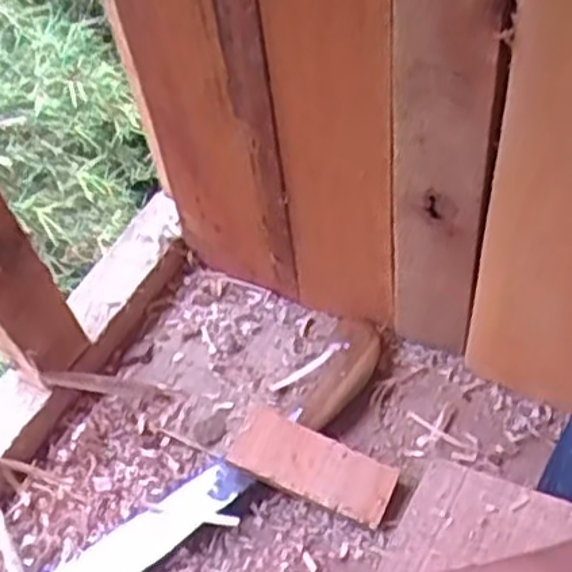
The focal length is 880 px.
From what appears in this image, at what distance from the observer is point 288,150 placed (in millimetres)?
603

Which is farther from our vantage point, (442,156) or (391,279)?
(391,279)

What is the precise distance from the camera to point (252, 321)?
73.8cm

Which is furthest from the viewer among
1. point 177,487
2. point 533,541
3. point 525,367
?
point 177,487

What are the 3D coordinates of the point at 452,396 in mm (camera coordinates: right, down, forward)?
(128, 86, 669)

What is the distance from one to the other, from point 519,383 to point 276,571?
0.719 feet

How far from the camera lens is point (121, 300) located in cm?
72.2

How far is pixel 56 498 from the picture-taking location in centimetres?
65.7

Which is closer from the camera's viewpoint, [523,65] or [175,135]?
[523,65]

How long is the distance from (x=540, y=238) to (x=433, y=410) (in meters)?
0.204

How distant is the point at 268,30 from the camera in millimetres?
525

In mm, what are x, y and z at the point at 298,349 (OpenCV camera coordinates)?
(10, 51, 710)

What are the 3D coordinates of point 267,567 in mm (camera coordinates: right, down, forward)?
(-14, 198, 612)

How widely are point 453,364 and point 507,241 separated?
183 millimetres

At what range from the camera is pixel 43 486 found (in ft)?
2.167

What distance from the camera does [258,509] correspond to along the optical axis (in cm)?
63.4

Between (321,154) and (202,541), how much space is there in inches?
11.14

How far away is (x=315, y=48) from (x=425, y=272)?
0.576ft

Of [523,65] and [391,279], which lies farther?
[391,279]

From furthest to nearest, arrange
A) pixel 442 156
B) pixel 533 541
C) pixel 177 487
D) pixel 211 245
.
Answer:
pixel 211 245 → pixel 177 487 → pixel 442 156 → pixel 533 541

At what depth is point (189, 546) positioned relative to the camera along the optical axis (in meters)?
0.620

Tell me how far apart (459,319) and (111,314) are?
27.9cm

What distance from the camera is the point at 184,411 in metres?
0.692
